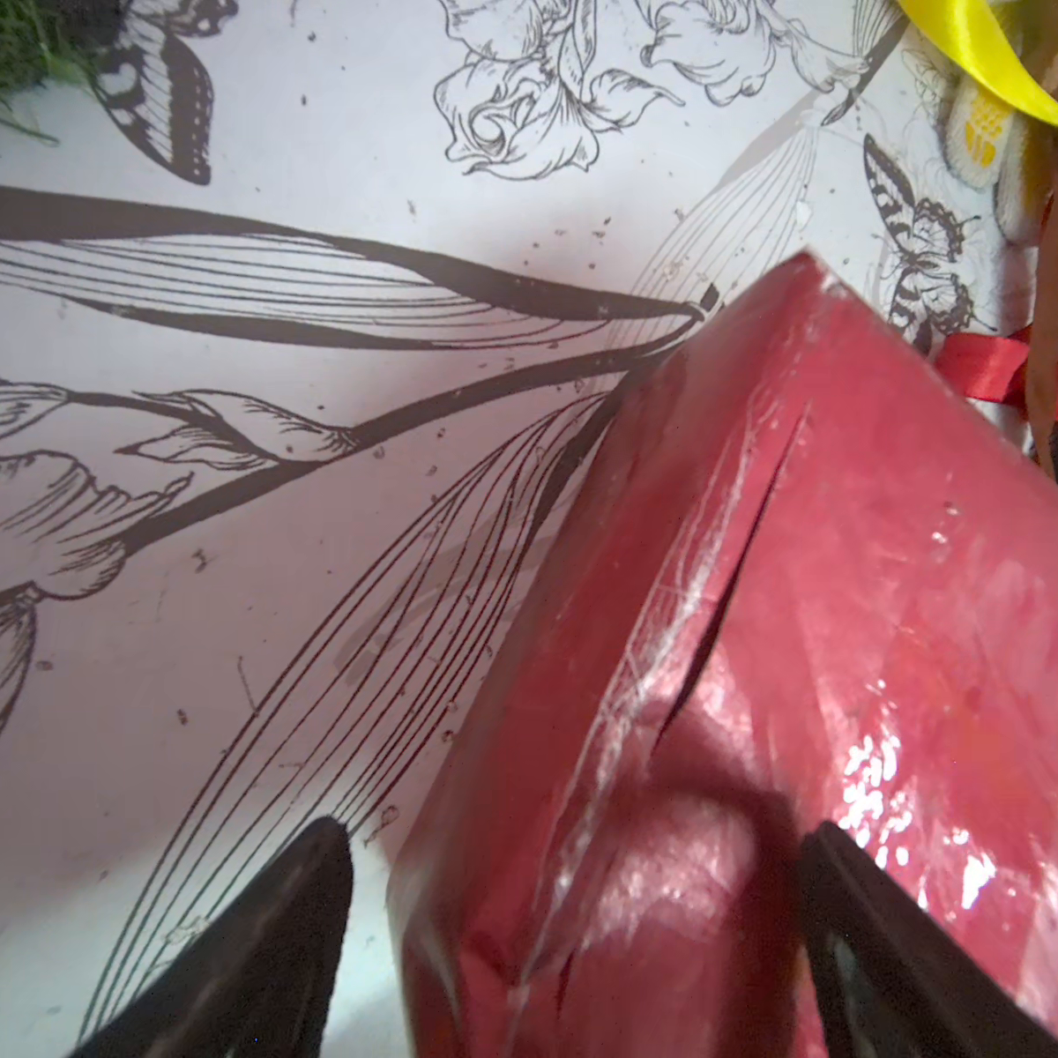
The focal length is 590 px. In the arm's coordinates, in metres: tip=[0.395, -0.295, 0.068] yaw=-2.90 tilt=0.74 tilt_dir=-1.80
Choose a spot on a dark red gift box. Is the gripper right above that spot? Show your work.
Dark red gift box: pixel (830, 622)
Spot straight below the gripper: (577, 853)
Error right in the picture: about 0.035 m
Error up in the picture: about 0.035 m
Picture right, in the arm's axes = (cos(yaw), sin(yaw)) = (cos(-2.90), sin(-2.90)) = (-0.971, -0.239)
Picture up, in the arm's axes = (-sin(yaw), cos(yaw)) = (0.239, -0.971)
Move = error right * picture right + error up * picture up = 0.035 * (-0.971, -0.239) + 0.035 * (0.239, -0.971) = (-0.026, -0.042) m
Goal = tip + move = (0.395, -0.295) + (-0.026, -0.042) = (0.369, -0.337) m
Distance to move = sqrt((-0.026)^2 + (-0.042)^2) = 0.049 m
Lined up (within 0.02 m)? 0.049 >= 0.02, so no
